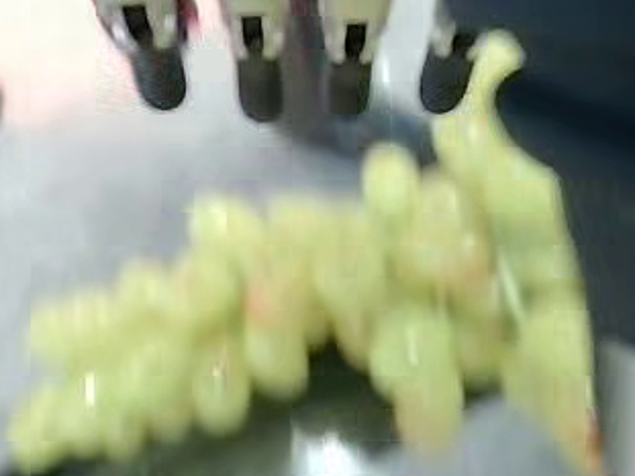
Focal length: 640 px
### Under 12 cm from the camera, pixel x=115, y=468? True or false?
False.

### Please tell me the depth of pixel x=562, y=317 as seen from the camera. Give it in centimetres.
Its depth is about 16.6 cm.

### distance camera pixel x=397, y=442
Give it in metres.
It's 0.196 m away.

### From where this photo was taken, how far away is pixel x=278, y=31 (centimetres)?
It's about 13.7 cm away.

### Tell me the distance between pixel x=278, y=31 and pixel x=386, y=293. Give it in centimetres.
They're about 8.3 cm apart.

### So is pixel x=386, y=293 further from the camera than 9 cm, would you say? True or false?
True.

